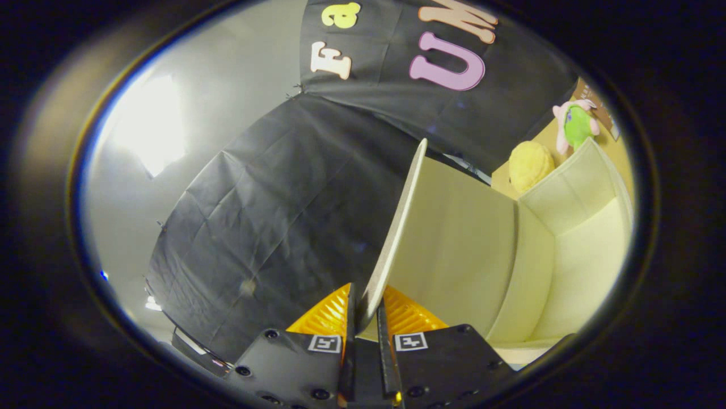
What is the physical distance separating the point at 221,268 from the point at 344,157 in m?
0.767

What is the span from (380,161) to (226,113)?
1.200m

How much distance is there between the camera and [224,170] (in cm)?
71.0

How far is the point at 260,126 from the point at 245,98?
0.450m

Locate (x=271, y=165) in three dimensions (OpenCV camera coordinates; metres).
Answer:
(-0.437, -0.240, 0.747)

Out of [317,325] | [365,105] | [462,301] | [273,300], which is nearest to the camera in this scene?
[317,325]

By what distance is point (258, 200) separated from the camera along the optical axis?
26.20 inches

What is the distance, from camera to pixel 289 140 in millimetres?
828

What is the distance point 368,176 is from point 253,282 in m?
0.665

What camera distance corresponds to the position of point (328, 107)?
0.997 m

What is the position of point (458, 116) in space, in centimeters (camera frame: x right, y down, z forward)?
(44.0, -52.4, 71.0)

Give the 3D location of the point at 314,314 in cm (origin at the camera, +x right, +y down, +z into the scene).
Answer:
(-3.1, 7.0, 9.1)

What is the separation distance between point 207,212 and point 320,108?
938mm

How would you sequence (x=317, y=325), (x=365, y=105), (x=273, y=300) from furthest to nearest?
(x=365, y=105) → (x=273, y=300) → (x=317, y=325)

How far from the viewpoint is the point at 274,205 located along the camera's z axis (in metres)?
0.665

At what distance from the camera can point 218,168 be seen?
0.712 m

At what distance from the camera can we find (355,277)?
584mm

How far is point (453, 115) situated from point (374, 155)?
469 mm

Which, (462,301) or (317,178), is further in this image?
(317,178)

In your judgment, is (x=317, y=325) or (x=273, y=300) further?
(x=273, y=300)

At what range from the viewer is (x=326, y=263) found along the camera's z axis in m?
0.594

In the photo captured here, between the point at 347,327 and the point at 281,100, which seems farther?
the point at 281,100

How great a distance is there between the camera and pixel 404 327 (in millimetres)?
79
